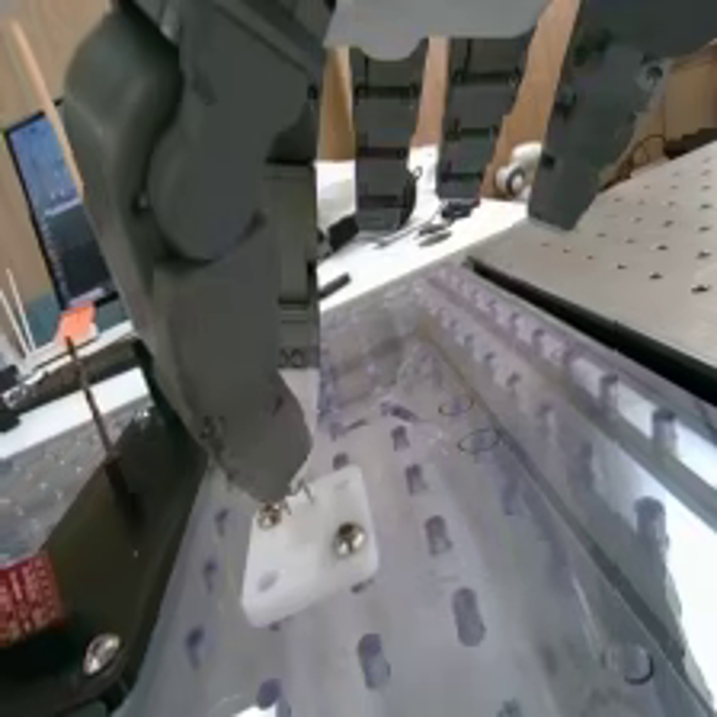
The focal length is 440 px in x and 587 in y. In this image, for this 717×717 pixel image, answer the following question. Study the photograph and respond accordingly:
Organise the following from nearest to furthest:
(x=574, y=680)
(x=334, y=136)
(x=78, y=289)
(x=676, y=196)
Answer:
(x=574, y=680) < (x=676, y=196) < (x=78, y=289) < (x=334, y=136)

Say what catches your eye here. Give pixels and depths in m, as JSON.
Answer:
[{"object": "monitor", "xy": [62, 216], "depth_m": 0.938}]

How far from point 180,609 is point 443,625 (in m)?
0.087

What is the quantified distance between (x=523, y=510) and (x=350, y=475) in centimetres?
5.8

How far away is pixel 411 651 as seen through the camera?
0.103 m

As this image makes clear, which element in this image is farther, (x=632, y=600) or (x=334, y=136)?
(x=334, y=136)

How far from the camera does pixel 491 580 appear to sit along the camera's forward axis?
11.0 centimetres

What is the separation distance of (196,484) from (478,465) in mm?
126

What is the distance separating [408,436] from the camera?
0.574 feet

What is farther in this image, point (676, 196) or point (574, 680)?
point (676, 196)

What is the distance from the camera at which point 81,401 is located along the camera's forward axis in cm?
70.7

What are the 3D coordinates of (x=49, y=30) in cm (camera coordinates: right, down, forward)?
(-171.3, -134.5, 238.1)

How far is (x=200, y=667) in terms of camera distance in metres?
0.120

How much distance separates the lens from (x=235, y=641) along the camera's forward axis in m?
0.123

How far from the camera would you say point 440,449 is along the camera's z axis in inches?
6.37

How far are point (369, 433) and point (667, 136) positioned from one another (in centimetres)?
339.7

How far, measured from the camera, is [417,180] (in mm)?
982

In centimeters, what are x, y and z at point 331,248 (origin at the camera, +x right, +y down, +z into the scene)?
(-7.1, -18.3, 97.9)
